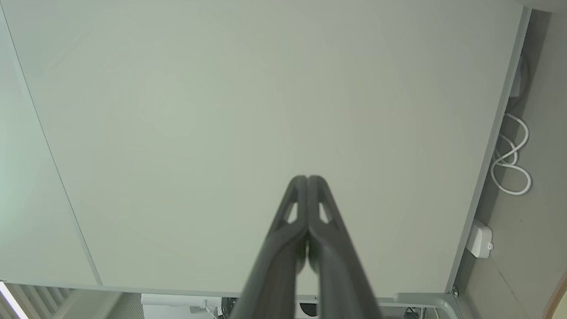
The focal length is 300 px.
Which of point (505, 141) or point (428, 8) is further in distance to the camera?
point (505, 141)

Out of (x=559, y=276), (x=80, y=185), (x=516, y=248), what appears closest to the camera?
(x=559, y=276)

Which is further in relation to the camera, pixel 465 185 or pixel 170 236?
pixel 170 236

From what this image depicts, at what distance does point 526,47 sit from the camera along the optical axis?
0.662 metres

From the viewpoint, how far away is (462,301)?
0.944 metres

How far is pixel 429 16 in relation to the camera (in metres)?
0.603

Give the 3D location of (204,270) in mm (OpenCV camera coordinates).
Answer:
(-254, 361, 977)

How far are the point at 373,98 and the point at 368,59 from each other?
0.288 feet

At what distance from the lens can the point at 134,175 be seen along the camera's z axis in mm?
847

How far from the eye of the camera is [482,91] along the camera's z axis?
65.0 cm

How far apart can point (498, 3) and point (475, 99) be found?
0.661ft

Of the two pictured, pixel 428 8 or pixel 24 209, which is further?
pixel 24 209

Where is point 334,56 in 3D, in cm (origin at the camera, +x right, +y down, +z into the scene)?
(11.4, -23.0, 65.8)

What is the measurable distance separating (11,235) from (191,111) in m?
0.796

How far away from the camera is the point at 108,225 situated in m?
0.934

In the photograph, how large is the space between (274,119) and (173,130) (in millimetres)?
257

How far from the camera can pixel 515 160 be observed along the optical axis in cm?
70.0

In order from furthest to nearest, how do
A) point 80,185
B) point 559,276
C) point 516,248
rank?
1. point 80,185
2. point 516,248
3. point 559,276

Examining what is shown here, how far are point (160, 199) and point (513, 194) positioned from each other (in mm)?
959

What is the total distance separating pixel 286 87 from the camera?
700 millimetres

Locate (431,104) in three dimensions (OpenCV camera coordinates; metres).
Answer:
(0.350, -0.131, 0.677)

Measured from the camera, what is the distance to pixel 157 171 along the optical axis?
2.736ft

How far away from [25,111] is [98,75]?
0.798 feet
